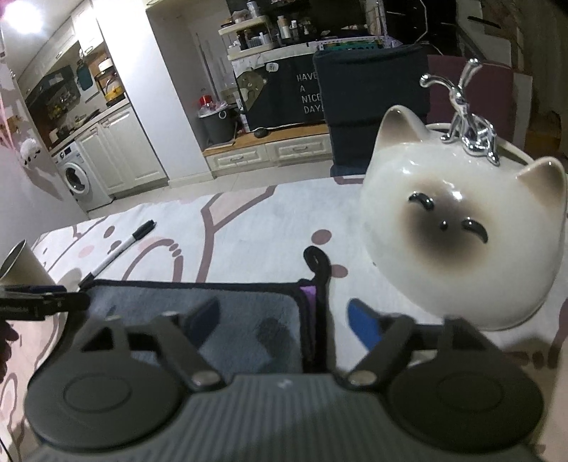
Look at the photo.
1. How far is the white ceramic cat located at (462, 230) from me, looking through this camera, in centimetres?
11.5 centimetres
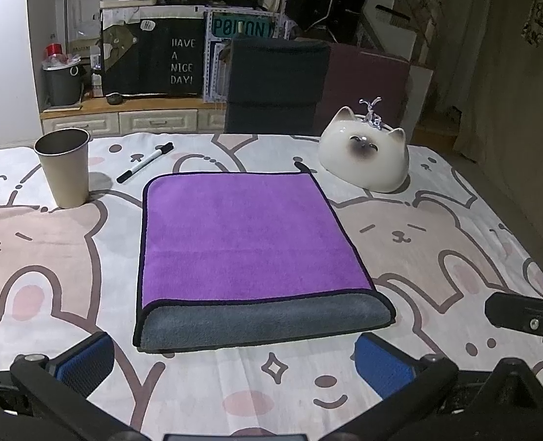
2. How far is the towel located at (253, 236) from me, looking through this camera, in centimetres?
49.8 centimetres
